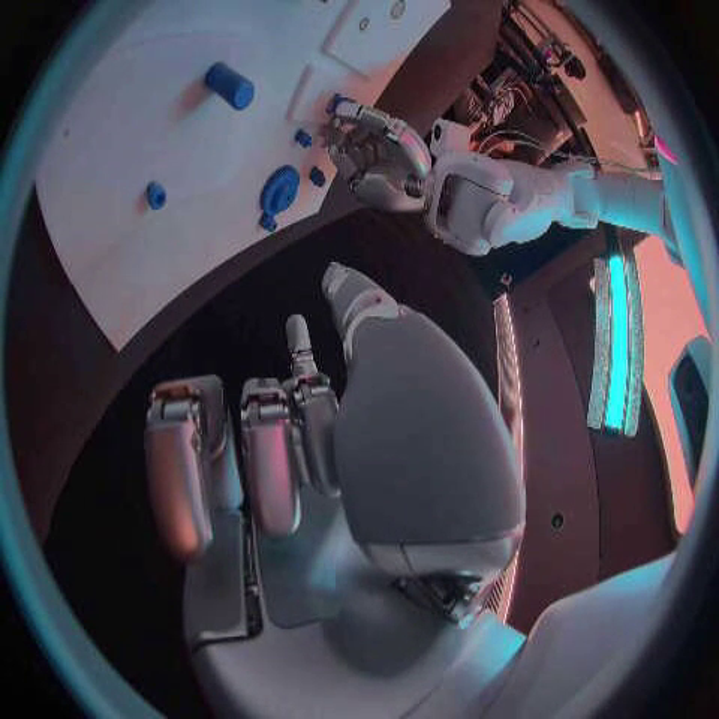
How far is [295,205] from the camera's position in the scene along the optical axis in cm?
29.4

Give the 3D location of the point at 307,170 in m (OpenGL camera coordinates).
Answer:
(-0.067, 0.222, -0.242)

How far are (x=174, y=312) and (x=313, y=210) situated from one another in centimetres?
29.0

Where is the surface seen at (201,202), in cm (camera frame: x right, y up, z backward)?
(-14.4, 11.8, -13.6)

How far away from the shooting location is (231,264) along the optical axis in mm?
276

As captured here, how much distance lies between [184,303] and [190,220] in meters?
0.126

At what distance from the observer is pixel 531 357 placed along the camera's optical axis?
4.554 ft

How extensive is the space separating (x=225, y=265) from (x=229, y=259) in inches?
0.41

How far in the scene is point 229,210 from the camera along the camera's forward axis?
0.179m

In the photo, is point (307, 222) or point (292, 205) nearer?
point (292, 205)

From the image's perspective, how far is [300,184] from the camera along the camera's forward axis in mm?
259

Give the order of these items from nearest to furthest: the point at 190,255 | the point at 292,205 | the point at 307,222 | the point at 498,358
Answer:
the point at 190,255 < the point at 292,205 < the point at 307,222 < the point at 498,358

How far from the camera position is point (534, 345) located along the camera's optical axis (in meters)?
1.410

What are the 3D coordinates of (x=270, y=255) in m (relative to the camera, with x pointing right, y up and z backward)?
(-0.171, 0.171, -0.374)

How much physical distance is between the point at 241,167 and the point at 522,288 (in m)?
2.804

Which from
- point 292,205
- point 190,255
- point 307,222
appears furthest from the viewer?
point 307,222

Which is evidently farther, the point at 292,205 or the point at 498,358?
the point at 498,358

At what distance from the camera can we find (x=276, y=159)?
0.180 metres

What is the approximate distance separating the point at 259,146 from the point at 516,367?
2084 millimetres

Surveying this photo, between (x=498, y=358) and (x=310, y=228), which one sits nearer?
(x=310, y=228)

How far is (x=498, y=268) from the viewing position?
6.672 ft

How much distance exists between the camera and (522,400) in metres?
1.282
